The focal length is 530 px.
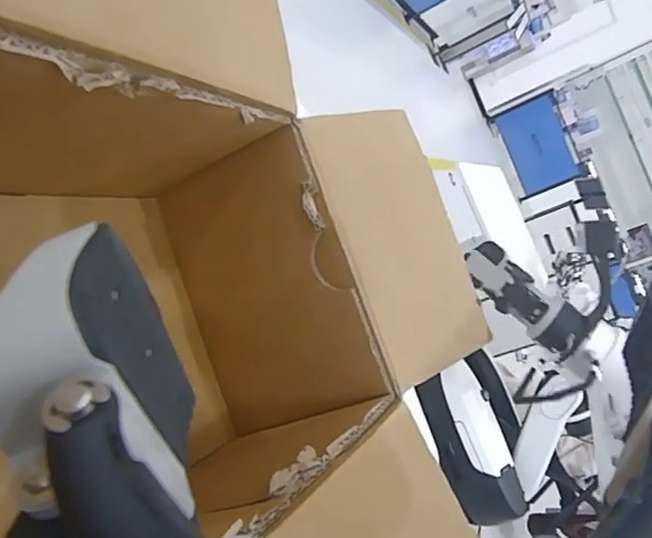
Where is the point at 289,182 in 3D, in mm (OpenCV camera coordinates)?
(-27, -68, 416)

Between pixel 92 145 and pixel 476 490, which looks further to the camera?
pixel 476 490

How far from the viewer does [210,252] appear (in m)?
0.46

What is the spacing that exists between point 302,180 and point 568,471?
2.56 meters

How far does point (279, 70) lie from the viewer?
39.7 centimetres

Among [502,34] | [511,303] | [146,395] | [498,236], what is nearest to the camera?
[146,395]

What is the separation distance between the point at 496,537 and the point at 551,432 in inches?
38.61

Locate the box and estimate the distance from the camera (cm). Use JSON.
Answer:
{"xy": [4, 128], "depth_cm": 28.3}

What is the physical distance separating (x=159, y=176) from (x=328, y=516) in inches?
11.35

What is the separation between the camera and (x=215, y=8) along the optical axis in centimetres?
33.4

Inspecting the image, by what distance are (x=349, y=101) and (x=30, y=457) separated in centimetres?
304.7

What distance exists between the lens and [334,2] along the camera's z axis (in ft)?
10.68

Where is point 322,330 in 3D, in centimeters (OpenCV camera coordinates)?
(-0.1, 4.8, 42.0)

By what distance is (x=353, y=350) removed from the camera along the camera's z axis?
41.0 cm

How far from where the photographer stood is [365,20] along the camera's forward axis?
12.072ft

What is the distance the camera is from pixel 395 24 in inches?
171.36

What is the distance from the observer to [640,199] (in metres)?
6.00

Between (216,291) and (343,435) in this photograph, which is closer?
(343,435)
